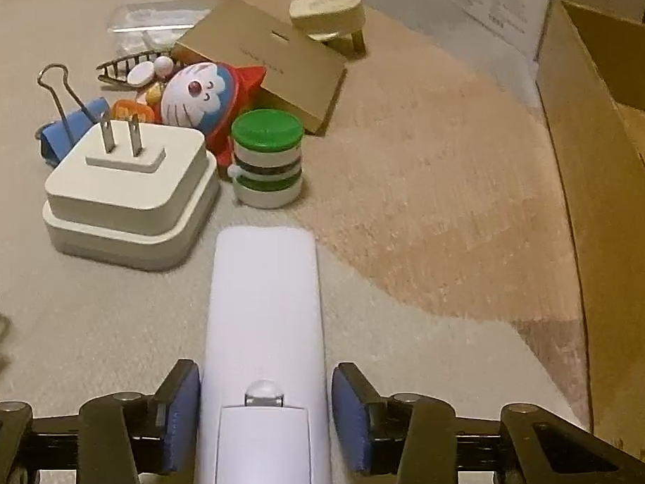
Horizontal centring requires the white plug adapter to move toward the right.
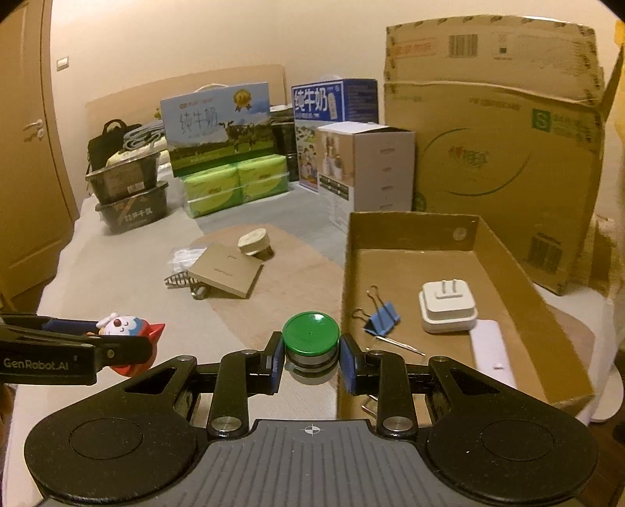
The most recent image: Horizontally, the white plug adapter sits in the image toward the right.
